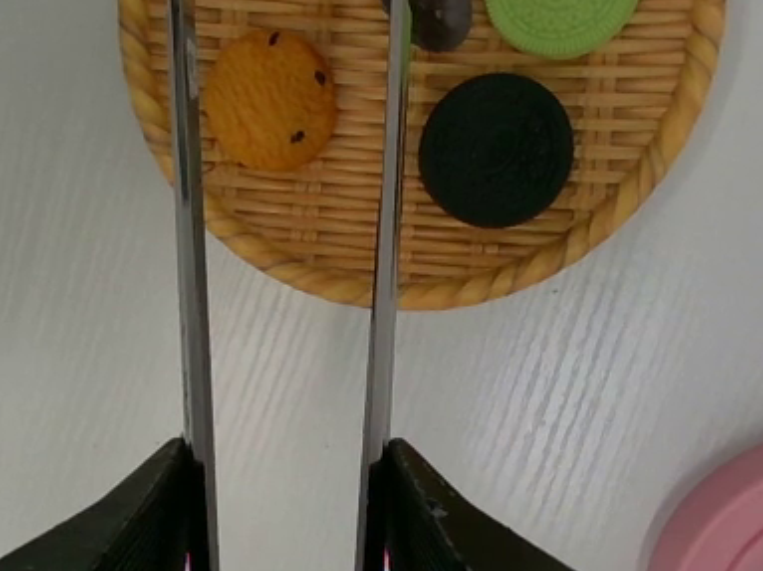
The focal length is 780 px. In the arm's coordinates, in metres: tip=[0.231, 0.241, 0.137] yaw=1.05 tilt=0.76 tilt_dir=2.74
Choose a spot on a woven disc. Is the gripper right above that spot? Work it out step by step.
Woven disc: at (632, 94)
Where the gripper would land: (327, 362)
Offset right in the image ≈ 0.091 m
Offset up in the image ≈ 0.086 m
Image right, in the arm's axes = (cos(yaw), sin(yaw)) = (cos(1.05), sin(1.05)) = (0.498, 0.867)
Image up, in the arm's axes = (-sin(yaw), cos(yaw)) = (-0.867, 0.498)
Move = offset right * image right + offset up * image up = 0.091 * (0.498, 0.867) + 0.086 * (-0.867, 0.498) = (-0.029, 0.122) m
Goal = tip + move = (0.231, 0.241) + (-0.029, 0.122) = (0.202, 0.363) m
Length of the move = sqrt((-0.029)^2 + 0.122^2) = 0.125 m
Lined up (within 0.02 m)? 0.125 >= 0.02, so no
